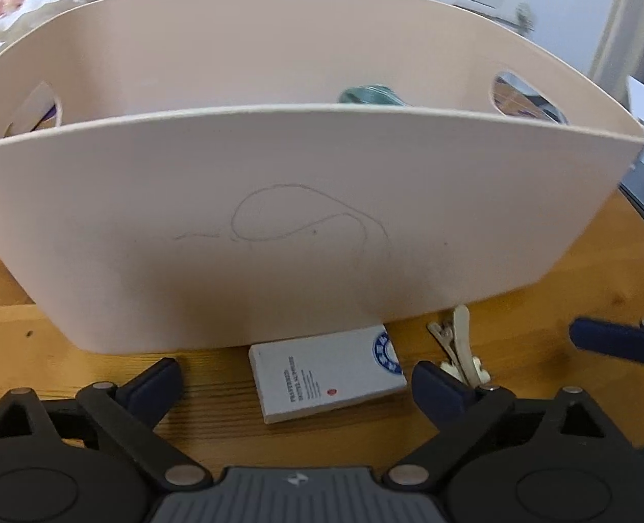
The surface at (496, 187) vs the surface at (38, 456), which is nearer the lens? The surface at (38, 456) is in front.
the surface at (197, 235) further from lens than the surface at (361, 339) no
Could you figure out which of the surface at (79, 385) and the surface at (205, 72) is farther away? the surface at (205, 72)
